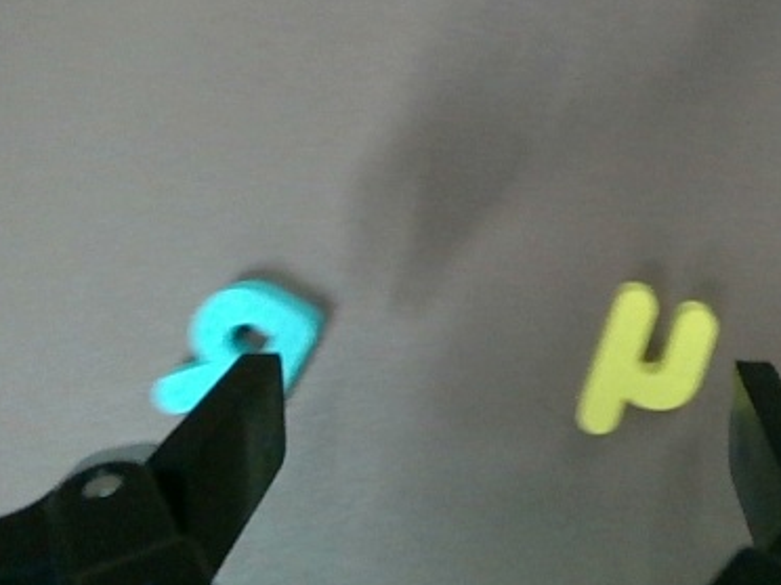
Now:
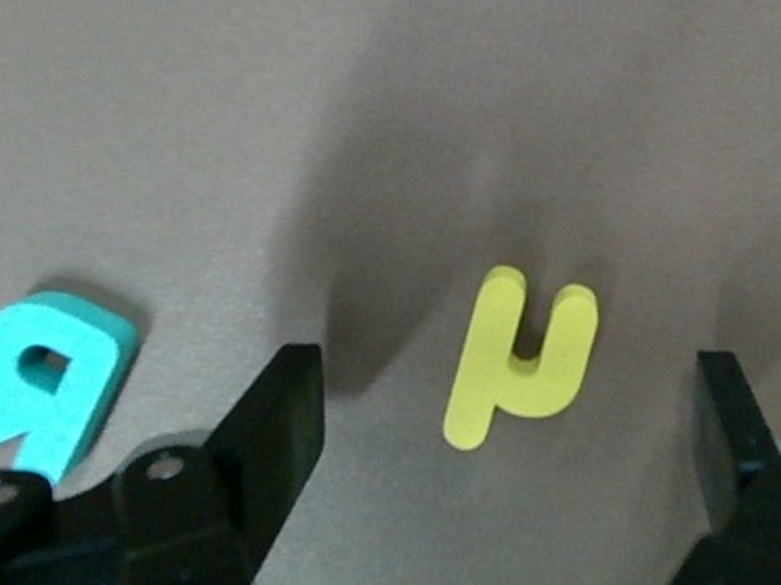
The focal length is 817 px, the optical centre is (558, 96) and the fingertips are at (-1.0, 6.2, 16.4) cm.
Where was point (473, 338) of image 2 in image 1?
[605, 341]
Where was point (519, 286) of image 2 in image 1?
[648, 299]
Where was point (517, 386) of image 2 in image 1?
[643, 383]
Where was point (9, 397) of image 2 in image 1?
[218, 365]
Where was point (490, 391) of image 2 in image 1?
[619, 386]
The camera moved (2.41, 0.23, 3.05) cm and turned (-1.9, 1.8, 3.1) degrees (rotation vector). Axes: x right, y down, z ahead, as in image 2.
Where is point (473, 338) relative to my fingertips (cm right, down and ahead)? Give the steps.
Same point in image 1: (605, 341)
Lens distortion: small
With the camera's turn undone = (605, 341) rotated by (1.9, -1.8, -3.1) degrees = (591, 309)
Parallax in x = 591 - 473 = 118 px
Pixels from centre = 591 - 558 = 33 px
Depth = (focal length * move right - pixels from centre * move ahead) / parallax = (817 * 2.41 - 33 * 3.05) / 118 = (1968.97 - 100.65) / 118 = 1868.32 / 118 = 15.8 cm
Right of the camera = (x - centre x) * depth / focal length = (473 - 558) * 15.8 / 817 = -1.6 cm
Down from the camera = (y - centre y) * depth / focal length = (338 - 96) * 15.8 / 817 = 4.7 cm
Offset = (right, down, depth) - fingertips = (-1.6, 4.7, 15.8) - (-1.0, 6.2, 16.4) = (-0.6, -1.5, -0.6) cm
Is that point where the fingertips would close? maybe
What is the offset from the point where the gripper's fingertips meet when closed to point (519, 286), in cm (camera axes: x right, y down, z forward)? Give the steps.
Same point in image 1: (648, 299)
Lens distortion: small
With the camera's turn undone = (648, 299) rotated by (1.9, -1.8, -3.1) degrees = (632, 265)
Parallax in x = 632 - 519 = 113 px
Pixels from centre = 632 - 558 = 74 px
Depth = (focal length * move right - pixels from centre * move ahead) / parallax = (817 * 2.41 - 74 * 3.05) / 113 = (1968.97 - 225.7) / 113 = 1743.27 / 113 = 15.4 cm
Right of the camera = (x - centre x) * depth / focal length = (519 - 558) * 15.4 / 817 = -0.7 cm
Down from the camera = (y - centre y) * depth / focal length = (286 - 96) * 15.4 / 817 = 3.6 cm
Offset = (right, down, depth) - fingertips = (-0.7, 3.6, 15.4) - (-1.0, 6.2, 16.4) = (0.3, -2.6, -1.0) cm
Is that point where the fingertips would close? no
